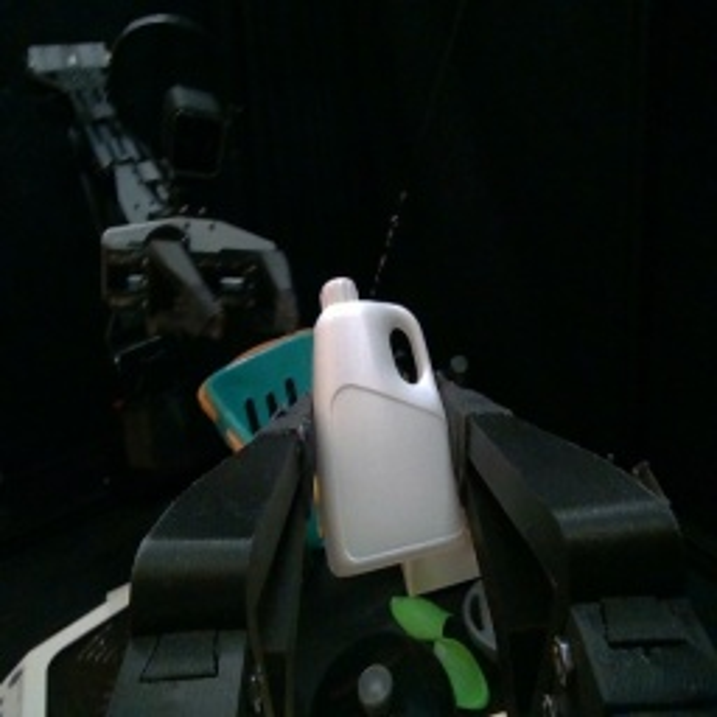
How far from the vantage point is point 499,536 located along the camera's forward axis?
0.113 m

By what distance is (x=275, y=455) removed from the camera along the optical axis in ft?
0.336

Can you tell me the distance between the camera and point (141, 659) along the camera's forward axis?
70mm

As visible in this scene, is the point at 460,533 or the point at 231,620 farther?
the point at 460,533

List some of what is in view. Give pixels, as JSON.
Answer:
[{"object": "detergent", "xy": [385, 421]}]

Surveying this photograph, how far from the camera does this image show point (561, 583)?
74mm

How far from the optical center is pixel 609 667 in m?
0.066

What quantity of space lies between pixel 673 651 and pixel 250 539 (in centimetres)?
6.8

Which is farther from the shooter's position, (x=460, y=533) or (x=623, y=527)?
(x=460, y=533)

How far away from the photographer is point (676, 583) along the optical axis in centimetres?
7.1

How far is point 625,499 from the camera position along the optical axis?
77mm

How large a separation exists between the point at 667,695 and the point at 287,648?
7.3 centimetres

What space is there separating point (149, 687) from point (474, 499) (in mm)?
83

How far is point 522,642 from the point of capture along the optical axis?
10.1 cm

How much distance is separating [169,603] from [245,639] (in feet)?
0.043

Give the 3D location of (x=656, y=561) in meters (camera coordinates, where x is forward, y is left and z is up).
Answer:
(0.071, -0.049, -0.025)

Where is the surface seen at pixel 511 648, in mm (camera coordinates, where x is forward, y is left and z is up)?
(100, -35, -50)
